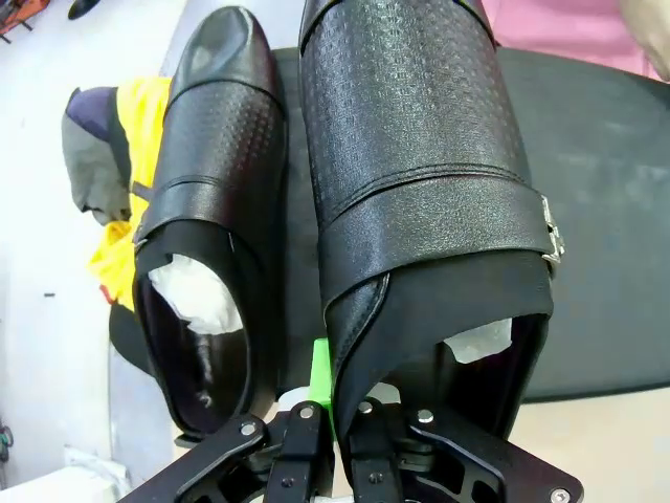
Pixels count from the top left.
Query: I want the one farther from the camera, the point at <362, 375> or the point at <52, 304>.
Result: the point at <52, 304>
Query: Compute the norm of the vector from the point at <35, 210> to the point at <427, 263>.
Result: 2.11 meters
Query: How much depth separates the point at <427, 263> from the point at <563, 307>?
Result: 0.15 meters
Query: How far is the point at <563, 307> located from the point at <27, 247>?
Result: 2.12 meters
